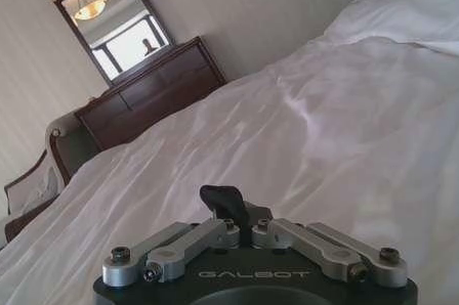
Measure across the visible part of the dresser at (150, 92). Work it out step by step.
Actual size ≈ 111.1 cm
Edges: (88, 130), (210, 57)
Apparent size = √((210 - 88)² + (130 - 57)²) = 142 px
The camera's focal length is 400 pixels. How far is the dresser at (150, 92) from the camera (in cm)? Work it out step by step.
Depth = focal length × actual size / apparent size = 400 × 111.1 / 142 = 313.0 cm
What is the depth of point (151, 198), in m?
0.728
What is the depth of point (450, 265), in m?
0.258
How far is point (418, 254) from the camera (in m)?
0.282
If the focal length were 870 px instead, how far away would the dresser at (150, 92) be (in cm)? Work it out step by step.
Depth = focal length × actual size / apparent size = 870 × 111.1 / 142 = 680.7 cm
